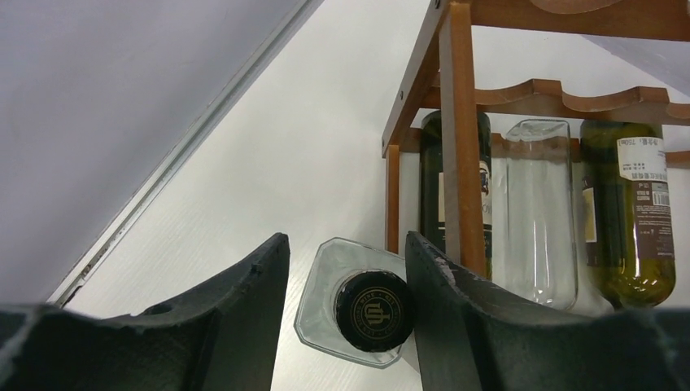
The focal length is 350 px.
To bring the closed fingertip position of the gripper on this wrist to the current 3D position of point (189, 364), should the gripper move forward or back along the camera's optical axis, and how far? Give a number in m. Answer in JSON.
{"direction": "back", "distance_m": 0.093}

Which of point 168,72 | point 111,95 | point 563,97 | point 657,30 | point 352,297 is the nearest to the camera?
point 352,297

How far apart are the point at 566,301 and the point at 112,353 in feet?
1.442

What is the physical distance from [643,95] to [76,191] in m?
0.546

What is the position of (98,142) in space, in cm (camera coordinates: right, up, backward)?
(-25.5, 5.4, -35.3)

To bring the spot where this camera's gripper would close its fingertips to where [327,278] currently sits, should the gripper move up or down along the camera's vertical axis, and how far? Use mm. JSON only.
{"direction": "down", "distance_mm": 27}

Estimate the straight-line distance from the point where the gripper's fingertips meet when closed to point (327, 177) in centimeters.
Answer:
27.8

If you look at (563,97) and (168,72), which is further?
(168,72)

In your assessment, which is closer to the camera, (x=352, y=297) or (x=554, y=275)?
(x=352, y=297)

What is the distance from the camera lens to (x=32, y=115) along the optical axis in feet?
0.921

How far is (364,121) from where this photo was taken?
0.444 m

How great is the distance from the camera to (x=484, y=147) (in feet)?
1.157

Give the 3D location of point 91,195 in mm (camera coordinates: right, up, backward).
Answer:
(-283, 2, -381)

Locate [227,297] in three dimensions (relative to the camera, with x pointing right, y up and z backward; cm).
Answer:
(-2.9, -2.3, -8.1)

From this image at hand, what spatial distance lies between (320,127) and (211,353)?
15.43 inches

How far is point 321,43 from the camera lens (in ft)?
1.541

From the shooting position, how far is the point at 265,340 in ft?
0.346

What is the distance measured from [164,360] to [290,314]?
0.348 meters

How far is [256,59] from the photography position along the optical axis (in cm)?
48.3

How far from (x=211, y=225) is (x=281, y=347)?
156 millimetres

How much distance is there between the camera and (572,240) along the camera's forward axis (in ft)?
1.367

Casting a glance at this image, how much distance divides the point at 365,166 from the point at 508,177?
172 mm

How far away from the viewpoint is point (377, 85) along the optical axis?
0.458 metres

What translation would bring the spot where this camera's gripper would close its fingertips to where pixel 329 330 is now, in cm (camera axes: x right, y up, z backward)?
(-0.9, -5.3, -3.9)

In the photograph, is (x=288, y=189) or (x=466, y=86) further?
(x=288, y=189)

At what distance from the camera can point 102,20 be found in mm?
287

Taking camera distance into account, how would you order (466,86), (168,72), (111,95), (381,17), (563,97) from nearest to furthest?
(466,86) < (563,97) < (111,95) < (168,72) < (381,17)
